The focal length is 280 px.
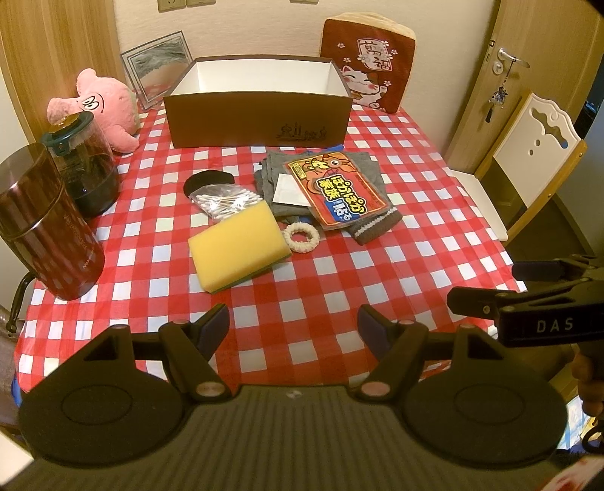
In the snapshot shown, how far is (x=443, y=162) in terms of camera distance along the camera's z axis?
53.3cm

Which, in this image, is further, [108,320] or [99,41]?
[99,41]

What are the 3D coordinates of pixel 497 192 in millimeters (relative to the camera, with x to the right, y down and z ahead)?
(1111, -259, 1224)

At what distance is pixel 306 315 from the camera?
323 millimetres

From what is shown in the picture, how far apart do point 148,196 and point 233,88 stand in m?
0.39

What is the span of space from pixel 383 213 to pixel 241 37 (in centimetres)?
68.7

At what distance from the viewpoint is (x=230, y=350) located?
289mm

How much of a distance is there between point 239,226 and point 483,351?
29.1 cm

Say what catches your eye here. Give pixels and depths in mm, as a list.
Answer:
- checked cloth [302, 286]: 347 mm
- open box [261, 110]: 457 mm

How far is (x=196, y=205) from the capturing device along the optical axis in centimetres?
42.4

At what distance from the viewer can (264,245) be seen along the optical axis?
0.32 m

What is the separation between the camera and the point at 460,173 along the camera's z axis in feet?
3.58

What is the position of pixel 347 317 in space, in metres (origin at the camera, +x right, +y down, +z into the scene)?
(0.064, 0.092, 0.324)

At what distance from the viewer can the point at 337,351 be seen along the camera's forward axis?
0.967 feet

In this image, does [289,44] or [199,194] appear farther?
[289,44]

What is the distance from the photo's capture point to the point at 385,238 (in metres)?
0.40

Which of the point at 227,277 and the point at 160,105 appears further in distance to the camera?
the point at 160,105

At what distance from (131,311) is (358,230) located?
0.33 m
